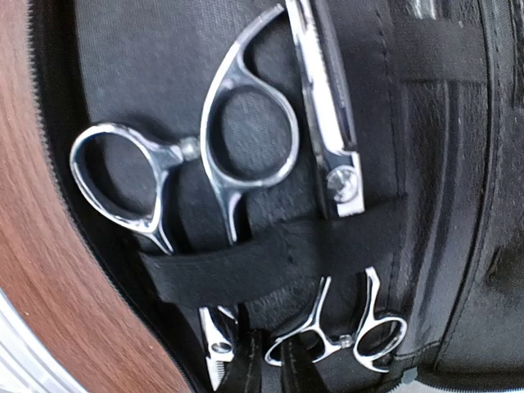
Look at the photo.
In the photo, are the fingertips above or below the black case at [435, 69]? below
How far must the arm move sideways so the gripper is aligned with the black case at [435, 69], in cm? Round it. right by 4 centimeters
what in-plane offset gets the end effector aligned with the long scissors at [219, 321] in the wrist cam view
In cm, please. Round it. left by 2 centimeters, up by 2 centimeters
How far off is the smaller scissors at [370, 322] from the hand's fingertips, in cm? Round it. around 4 centimeters
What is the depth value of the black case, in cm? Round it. around 6 centimeters
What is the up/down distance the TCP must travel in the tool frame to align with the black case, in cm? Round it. up by 9 centimeters
